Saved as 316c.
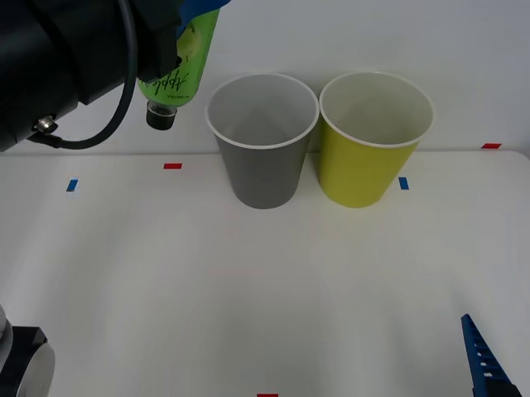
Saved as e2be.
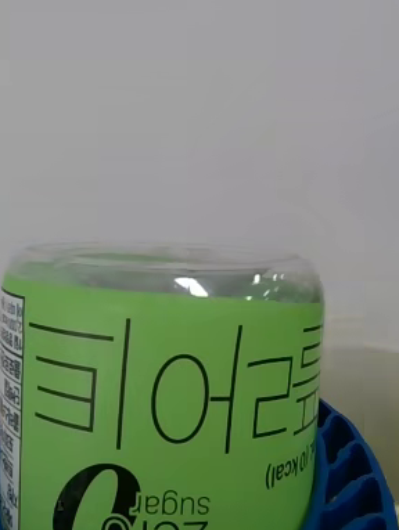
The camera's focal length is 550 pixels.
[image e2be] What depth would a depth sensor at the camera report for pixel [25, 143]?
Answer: It's 0.425 m away.
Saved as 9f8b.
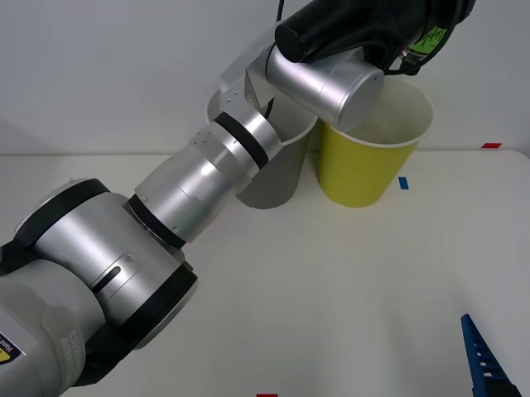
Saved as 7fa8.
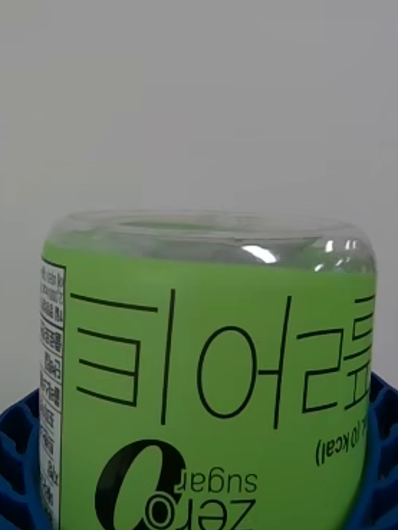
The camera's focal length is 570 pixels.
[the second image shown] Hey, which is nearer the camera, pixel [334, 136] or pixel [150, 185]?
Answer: Pixel [150, 185] is closer.
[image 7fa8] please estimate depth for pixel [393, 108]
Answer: 0.316 m or so.
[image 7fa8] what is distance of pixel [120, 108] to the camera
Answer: 0.255 m.
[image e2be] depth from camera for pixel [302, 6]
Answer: It's 0.515 m away.
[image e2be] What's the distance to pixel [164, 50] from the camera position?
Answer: It's roughly 0.463 m from the lens.
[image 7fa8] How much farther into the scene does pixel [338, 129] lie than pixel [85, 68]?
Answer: Pixel [338, 129] is 0.057 m farther back.
